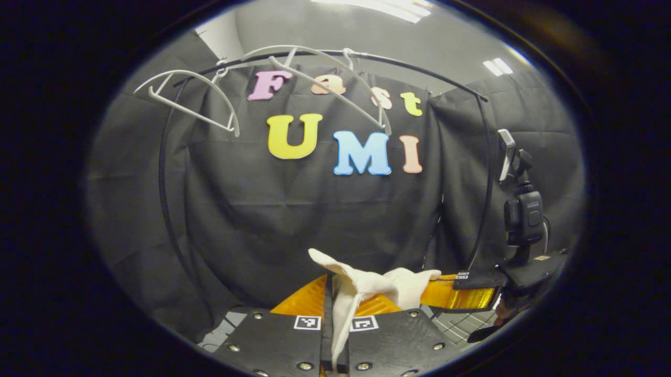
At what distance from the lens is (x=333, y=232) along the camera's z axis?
0.89 meters

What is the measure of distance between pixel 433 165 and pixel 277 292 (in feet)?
4.67

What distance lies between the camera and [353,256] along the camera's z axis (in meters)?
0.92

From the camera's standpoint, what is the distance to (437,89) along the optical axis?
147.3 cm

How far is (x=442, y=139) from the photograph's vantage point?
1.01m

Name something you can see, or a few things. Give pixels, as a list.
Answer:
- cream garment (367, 283)
- curved black rail (408, 66)

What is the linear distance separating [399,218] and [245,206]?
90.3 cm

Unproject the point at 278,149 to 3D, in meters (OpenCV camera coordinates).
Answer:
(-0.306, -0.248, 0.848)

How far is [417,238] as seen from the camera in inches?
41.95

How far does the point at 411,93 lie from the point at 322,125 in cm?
77.1

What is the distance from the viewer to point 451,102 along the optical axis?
100.5cm

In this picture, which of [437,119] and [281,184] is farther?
[437,119]

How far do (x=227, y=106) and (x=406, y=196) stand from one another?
4.394ft

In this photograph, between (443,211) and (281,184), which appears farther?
(443,211)

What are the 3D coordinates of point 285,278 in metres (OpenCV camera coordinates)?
(-0.296, 0.606, 0.846)

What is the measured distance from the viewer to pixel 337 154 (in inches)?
35.62

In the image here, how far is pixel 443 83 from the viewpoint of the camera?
1.45 metres
